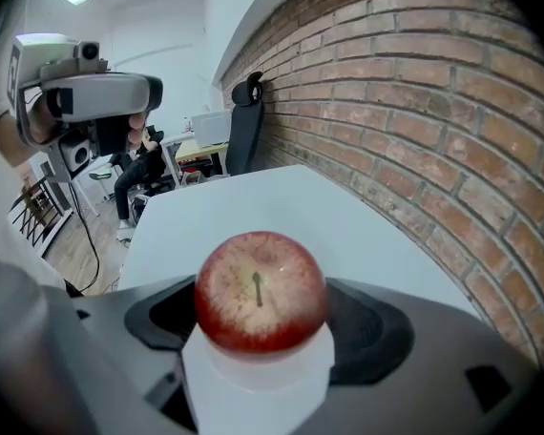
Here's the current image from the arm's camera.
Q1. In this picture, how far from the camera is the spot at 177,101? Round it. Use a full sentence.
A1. Measured from the camera, the spot at 177,101 is 5 ft away.

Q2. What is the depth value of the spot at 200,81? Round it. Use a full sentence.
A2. The scene depth at the spot at 200,81 is 5 ft.

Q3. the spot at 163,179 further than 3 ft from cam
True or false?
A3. true

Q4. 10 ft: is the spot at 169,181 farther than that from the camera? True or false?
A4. false

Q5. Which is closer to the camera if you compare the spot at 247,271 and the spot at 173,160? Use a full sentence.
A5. Between the spot at 247,271 and the spot at 173,160, the lens is nearest to the spot at 247,271.

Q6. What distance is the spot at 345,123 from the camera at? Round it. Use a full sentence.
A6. The scene depth at the spot at 345,123 is 1 ft.

